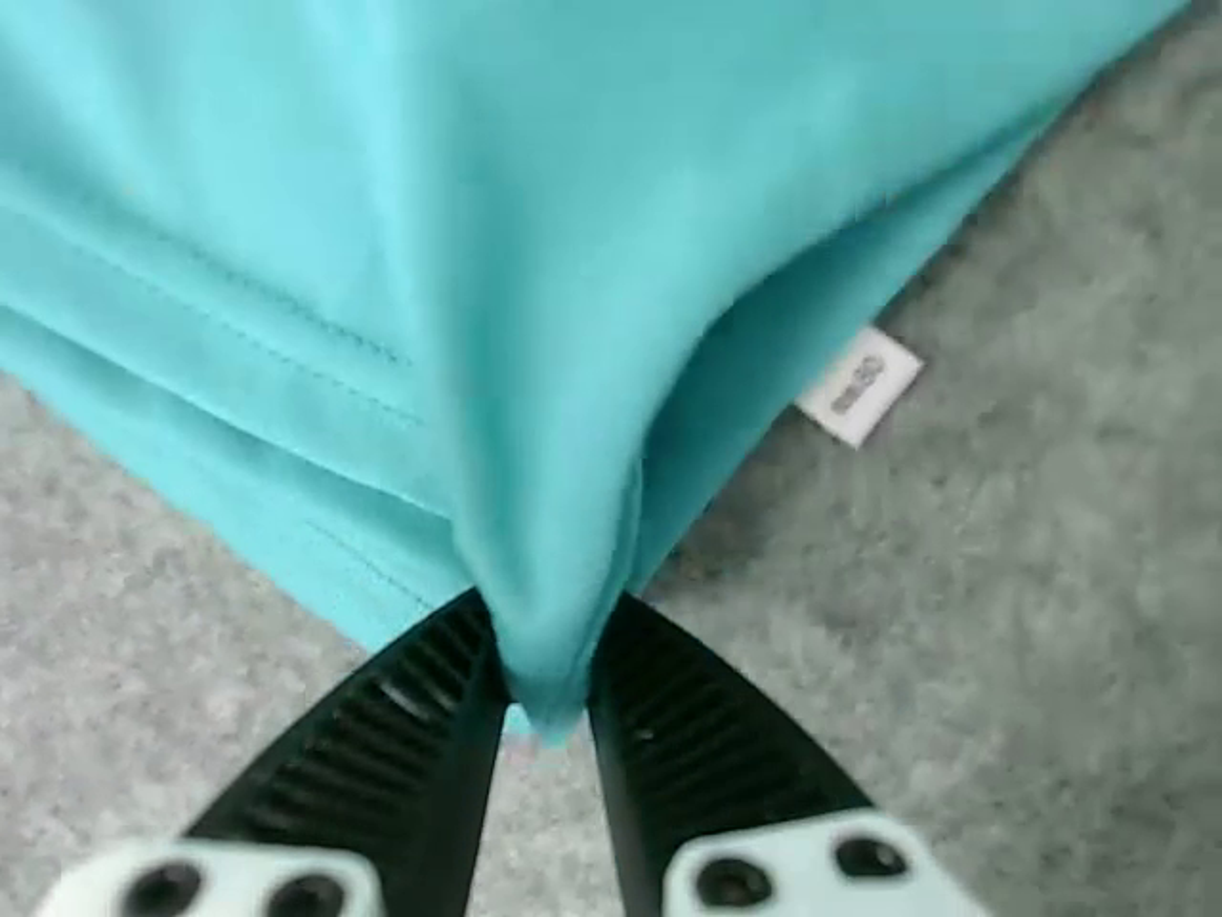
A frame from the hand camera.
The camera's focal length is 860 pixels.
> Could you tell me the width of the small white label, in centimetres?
1.1 centimeters
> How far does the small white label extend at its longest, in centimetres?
1.6 centimeters
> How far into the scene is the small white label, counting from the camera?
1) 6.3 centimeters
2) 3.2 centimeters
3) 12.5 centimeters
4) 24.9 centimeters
3) 12.5 centimeters
